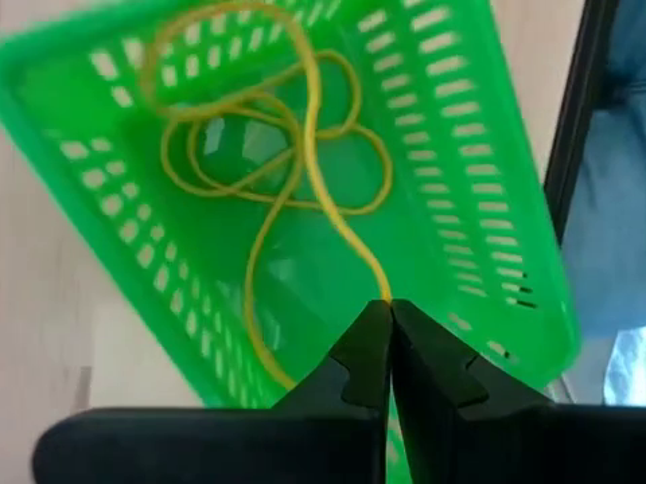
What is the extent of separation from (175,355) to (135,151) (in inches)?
2.75

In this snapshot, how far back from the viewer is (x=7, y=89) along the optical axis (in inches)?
3.17

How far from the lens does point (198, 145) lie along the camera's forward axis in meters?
0.146

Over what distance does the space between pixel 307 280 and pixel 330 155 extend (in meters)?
0.048

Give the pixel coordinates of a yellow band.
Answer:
(272, 162)

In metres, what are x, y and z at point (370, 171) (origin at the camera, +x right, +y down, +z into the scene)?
(0.019, -0.028, 0.170)

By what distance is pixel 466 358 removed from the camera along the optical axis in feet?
0.236

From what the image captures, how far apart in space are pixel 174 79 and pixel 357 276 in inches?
3.78

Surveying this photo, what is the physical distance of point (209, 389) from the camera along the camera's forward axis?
0.106 meters

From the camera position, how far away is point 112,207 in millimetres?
102

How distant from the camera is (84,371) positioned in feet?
0.489

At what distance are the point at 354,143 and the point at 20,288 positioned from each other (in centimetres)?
11.9

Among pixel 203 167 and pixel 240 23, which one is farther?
pixel 203 167

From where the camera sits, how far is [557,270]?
0.138 metres

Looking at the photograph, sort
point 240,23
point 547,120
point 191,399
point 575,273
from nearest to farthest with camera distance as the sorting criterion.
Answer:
point 240,23 < point 191,399 < point 547,120 < point 575,273

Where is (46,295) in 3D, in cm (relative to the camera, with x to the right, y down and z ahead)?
(-8.6, 1.7, 14.1)

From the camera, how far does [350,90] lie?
16.0cm
